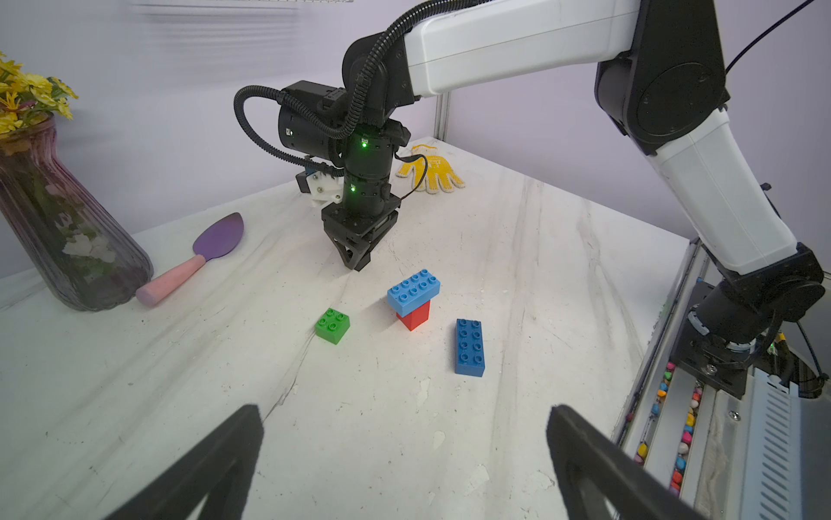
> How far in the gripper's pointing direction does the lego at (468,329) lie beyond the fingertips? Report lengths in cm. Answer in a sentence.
The gripper's remaining advance to be level with the lego at (468,329) is 23.7 cm.
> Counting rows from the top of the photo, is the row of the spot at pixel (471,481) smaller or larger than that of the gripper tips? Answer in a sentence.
The row number is larger for the spot at pixel (471,481).
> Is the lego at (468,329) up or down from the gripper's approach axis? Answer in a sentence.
For pointing at the lego at (468,329), the required vertical shift in the gripper's own frame is down.
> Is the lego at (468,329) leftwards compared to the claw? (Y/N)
N
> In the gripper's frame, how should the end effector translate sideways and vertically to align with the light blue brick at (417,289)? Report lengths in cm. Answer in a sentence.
To center the light blue brick at (417,289) on the tool axis, the gripper moves 0.8 cm right and 11.2 cm down.
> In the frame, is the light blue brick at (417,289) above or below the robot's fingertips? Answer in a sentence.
In the frame, the light blue brick at (417,289) is above the robot's fingertips.
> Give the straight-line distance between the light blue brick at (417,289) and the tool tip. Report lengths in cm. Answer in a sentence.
The separation between the fingertips and the light blue brick at (417,289) measures 27.1 cm.
